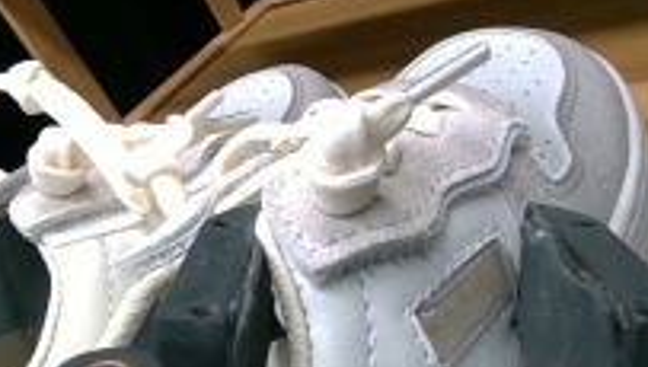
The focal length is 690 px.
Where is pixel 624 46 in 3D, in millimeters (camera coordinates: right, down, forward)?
(105, -48, 242)

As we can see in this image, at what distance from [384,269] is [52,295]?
0.067m

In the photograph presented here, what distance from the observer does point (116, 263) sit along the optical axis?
0.112 meters

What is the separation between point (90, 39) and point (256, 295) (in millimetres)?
1551

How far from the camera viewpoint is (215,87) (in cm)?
39.8

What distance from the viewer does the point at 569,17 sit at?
0.281 meters

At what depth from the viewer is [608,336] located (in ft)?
0.230

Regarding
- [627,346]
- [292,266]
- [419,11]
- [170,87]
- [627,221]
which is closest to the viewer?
[627,346]

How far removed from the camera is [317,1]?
18.19 inches

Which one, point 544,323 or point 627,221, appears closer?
point 544,323

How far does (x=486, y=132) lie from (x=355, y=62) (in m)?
0.235

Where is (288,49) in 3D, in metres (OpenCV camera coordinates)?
(-0.020, -0.077, 0.403)

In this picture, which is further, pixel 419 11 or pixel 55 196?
pixel 419 11

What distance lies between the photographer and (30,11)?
359 mm

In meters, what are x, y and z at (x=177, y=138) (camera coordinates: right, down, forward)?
(-0.029, -0.009, 0.138)

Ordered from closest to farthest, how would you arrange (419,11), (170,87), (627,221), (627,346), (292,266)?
(627,346) → (292,266) → (627,221) → (419,11) → (170,87)

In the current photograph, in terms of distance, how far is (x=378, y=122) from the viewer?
91 mm

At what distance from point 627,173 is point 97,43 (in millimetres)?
1534

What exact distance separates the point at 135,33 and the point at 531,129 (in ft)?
5.167

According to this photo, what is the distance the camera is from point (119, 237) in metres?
0.118

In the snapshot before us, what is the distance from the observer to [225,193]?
0.369ft

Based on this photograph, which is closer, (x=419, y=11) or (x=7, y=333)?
(x=7, y=333)
